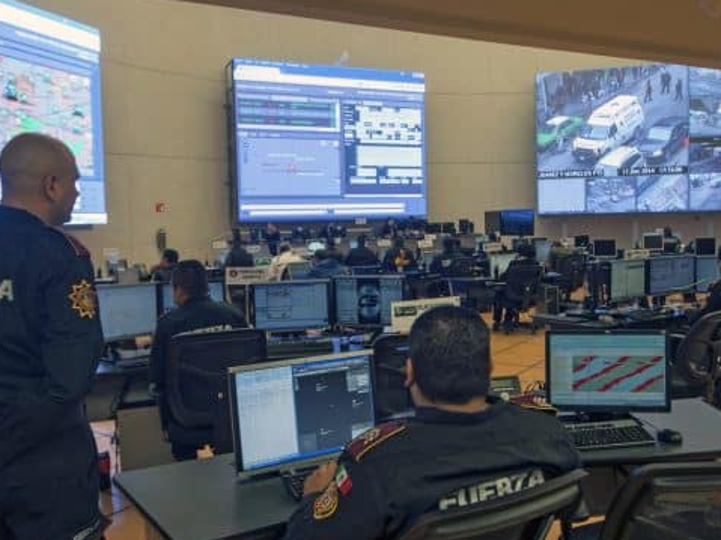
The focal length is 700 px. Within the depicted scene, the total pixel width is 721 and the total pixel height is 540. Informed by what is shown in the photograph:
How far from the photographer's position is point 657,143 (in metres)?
13.3

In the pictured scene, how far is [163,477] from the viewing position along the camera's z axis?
2.24 m

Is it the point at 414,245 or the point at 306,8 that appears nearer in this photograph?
the point at 306,8

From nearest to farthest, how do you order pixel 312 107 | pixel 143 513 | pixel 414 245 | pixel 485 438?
pixel 485 438
pixel 143 513
pixel 414 245
pixel 312 107

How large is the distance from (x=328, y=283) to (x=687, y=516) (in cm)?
382

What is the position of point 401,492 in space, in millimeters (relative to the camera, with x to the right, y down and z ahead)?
(84, 459, 1435)

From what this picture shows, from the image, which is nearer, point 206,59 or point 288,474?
point 288,474

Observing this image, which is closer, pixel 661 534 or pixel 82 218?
pixel 661 534

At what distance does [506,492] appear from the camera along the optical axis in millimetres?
1485

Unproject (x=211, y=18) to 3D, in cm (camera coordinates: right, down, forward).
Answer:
(-247, -417, 1177)

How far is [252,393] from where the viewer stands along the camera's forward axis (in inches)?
83.3

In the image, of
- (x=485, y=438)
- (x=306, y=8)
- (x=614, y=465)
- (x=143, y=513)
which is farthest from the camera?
(x=306, y=8)

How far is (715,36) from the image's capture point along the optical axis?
3.95 meters

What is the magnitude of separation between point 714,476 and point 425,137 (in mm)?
12764

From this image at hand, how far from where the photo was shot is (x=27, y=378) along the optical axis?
1819 mm

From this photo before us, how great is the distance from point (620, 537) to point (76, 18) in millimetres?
10088

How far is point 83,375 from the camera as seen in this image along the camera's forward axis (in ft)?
5.92

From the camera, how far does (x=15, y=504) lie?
1767 millimetres

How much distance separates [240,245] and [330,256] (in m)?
1.37

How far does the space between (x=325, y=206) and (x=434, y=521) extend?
37.0 ft

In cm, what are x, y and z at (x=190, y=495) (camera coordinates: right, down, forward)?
(-50, 67, 207)

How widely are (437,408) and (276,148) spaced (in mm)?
10792

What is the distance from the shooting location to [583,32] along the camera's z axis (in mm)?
3756
